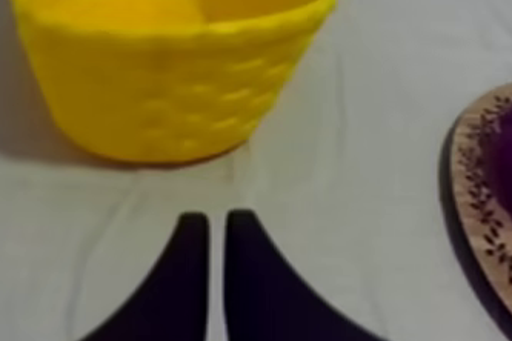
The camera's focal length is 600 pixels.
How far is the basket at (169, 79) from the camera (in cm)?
33.8
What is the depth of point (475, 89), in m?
0.496
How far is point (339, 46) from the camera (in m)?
0.515
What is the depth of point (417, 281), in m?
0.335
